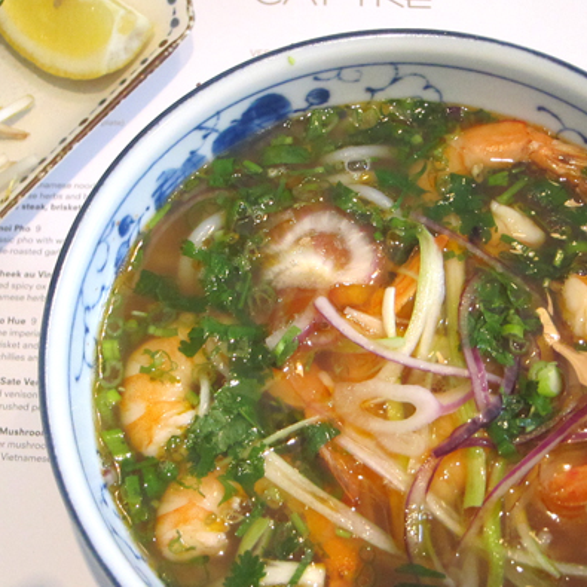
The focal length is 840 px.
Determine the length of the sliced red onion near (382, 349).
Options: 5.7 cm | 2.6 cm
5.7 cm
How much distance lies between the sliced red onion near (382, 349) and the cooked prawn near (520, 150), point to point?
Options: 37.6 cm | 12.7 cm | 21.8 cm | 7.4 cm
7.4 cm
